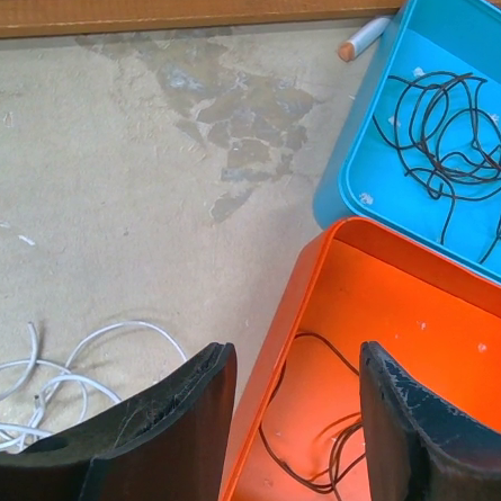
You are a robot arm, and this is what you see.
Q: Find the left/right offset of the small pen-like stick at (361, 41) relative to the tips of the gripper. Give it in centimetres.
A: 3.8 centimetres right
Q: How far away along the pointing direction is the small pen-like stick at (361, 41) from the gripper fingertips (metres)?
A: 0.281 metres
